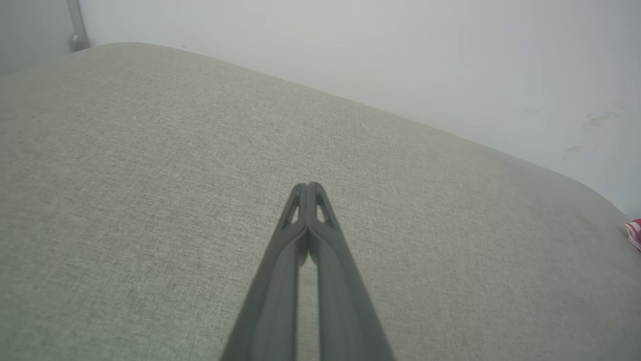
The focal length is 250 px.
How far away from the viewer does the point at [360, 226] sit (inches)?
9.1

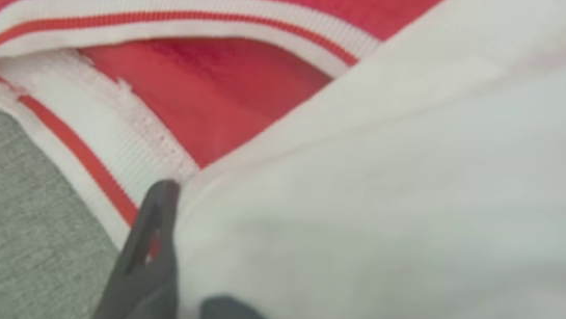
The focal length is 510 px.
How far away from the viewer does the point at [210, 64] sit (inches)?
4.5

